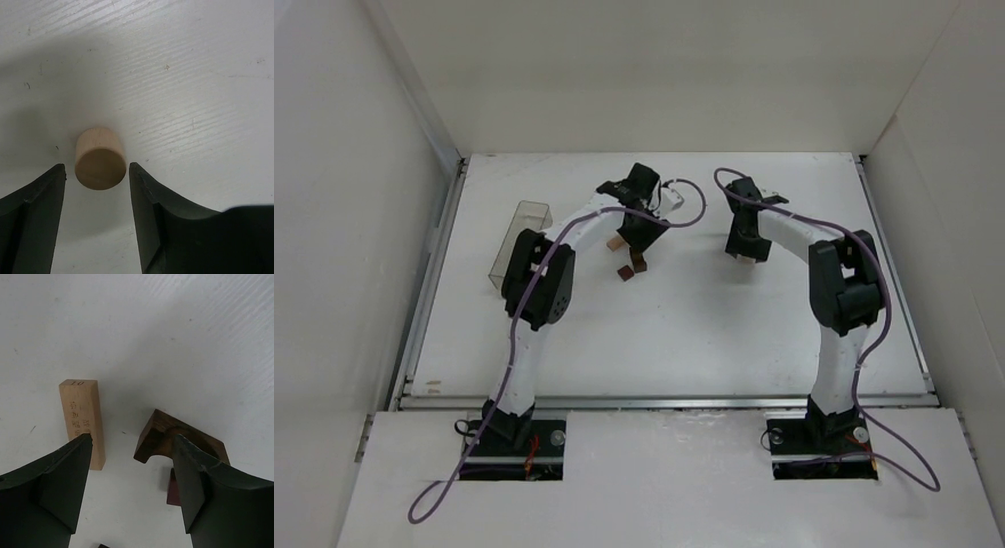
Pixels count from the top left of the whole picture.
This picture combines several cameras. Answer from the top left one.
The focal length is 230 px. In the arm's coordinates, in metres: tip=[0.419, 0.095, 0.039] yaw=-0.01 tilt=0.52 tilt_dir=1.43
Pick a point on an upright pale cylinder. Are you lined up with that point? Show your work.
Upright pale cylinder: pixel (100, 158)
Spot straight below the gripper: (97, 167)
Error right in the image: about 0.001 m
Error up in the image: about 0.017 m
Image right, in the arm's axes = (cos(yaw), sin(yaw)) = (cos(-0.01), sin(-0.01)) = (1.000, -0.010)
Image up, in the arm's axes = (-sin(yaw), cos(yaw)) = (0.010, 1.000)
Move = error right * image right + error up * image up = 0.001 * (1.000, -0.010) + 0.017 * (0.010, 1.000) = (0.001, 0.017) m
New position = tip + move = (0.419, 0.095) + (0.001, 0.017) = (0.420, 0.112) m
Distance to move = sqrt(0.001^2 + 0.017^2) = 0.017 m
Lined up (within 0.02 m)? 0.017 < 0.02, so yes
